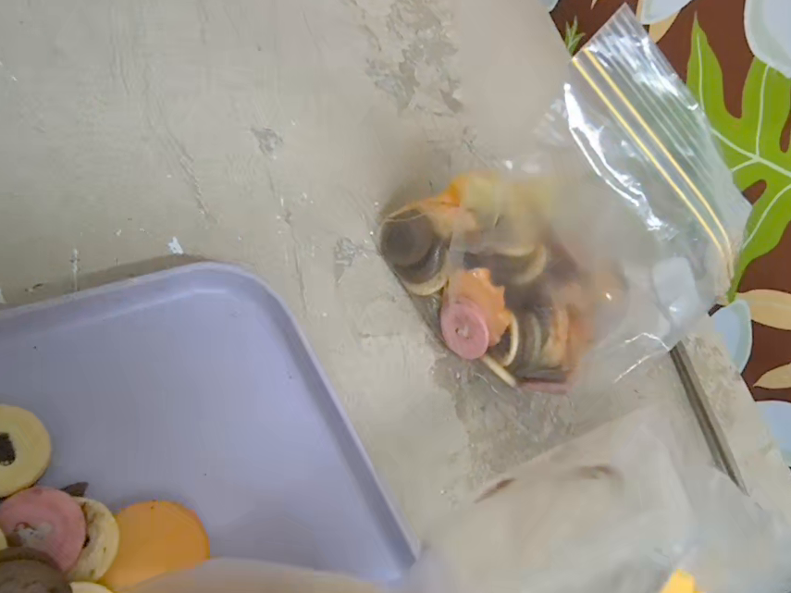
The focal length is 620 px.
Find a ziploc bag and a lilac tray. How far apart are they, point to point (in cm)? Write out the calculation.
Ziploc bag: pixel (568, 258), depth ≈ 32.6 cm
Lilac tray: pixel (167, 374), depth ≈ 26.4 cm
Difference across the image ≈ 18.7 cm
Depth difference = 32.6 − 26.4 = 6.2 cm
Distance = √(difference across the image² + depth difference²) = √(18.7² + 6.2²) = 19.7 cm
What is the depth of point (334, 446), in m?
0.30
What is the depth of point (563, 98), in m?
0.26
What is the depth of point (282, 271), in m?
0.32
